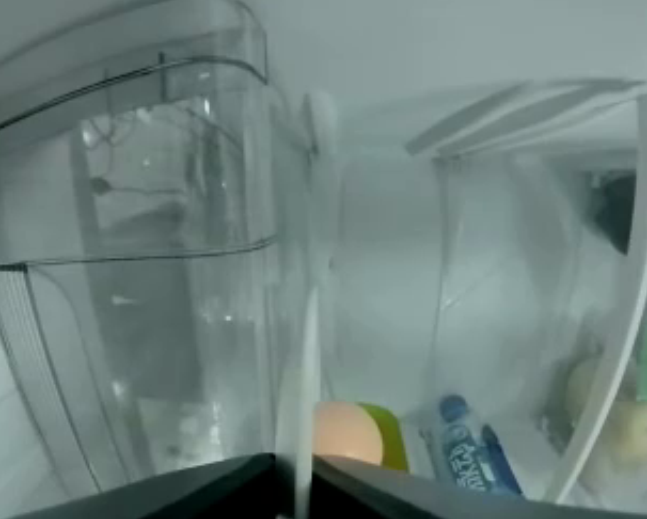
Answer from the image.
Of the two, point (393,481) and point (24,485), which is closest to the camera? Point (393,481).
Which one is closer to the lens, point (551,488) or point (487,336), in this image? Point (551,488).
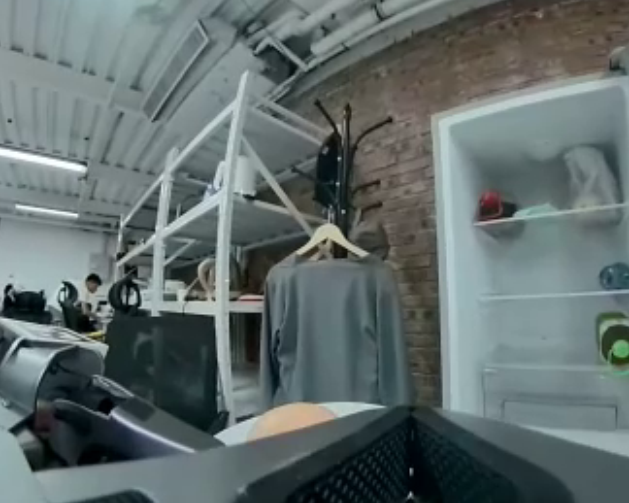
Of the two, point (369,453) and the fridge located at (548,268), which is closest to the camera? Point (369,453).
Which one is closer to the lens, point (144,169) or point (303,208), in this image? Point (303,208).
